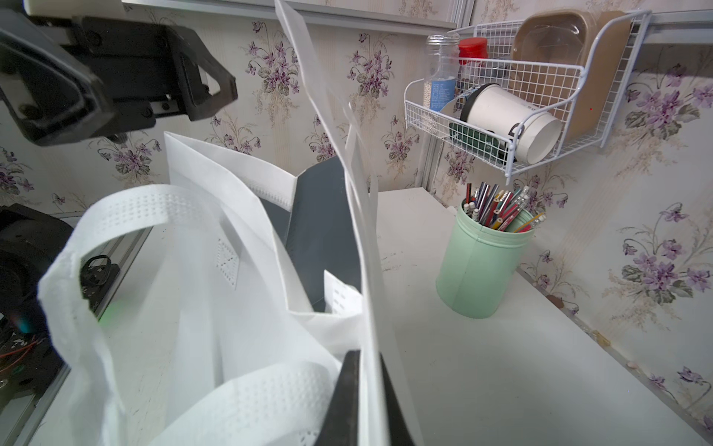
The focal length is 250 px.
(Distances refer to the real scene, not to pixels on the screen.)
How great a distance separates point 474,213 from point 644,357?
33.3 cm

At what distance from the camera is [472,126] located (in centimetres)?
38.3

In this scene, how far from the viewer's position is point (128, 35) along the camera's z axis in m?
0.18

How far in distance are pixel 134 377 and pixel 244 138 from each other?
479 mm

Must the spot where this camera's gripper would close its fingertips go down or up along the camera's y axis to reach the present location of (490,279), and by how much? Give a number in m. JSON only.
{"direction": "down", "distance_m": 0.027}

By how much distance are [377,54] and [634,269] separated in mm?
628

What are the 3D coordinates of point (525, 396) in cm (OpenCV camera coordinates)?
(20.9, 20.5, 31.5)

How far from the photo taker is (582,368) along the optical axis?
35.0 centimetres

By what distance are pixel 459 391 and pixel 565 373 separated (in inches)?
6.28

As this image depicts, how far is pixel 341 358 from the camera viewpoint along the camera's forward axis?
91 mm

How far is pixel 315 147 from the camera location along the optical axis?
676mm

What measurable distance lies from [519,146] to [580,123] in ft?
0.33

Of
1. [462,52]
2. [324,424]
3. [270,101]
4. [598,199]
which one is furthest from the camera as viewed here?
[270,101]

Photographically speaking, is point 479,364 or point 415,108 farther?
point 415,108

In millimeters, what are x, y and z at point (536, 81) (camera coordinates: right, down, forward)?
(257, -189, 361)

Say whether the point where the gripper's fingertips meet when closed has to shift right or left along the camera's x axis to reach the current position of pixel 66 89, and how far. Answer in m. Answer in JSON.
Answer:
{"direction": "left", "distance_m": 0.154}

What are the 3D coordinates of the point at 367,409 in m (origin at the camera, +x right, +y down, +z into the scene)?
(0.002, 0.045, 0.065)

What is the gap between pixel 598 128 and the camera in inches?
14.86

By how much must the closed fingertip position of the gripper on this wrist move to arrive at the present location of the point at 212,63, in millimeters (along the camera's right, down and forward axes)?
(-109, -159, 89)

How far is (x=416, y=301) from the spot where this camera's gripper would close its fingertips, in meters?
0.35

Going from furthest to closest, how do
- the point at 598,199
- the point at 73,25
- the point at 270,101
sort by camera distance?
the point at 270,101 → the point at 598,199 → the point at 73,25

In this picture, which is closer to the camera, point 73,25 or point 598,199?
point 73,25

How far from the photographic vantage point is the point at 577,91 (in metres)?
0.31

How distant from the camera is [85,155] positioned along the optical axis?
0.53m

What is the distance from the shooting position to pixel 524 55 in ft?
1.25

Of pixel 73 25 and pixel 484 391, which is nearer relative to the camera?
pixel 73 25

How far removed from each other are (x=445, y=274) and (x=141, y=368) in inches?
17.25
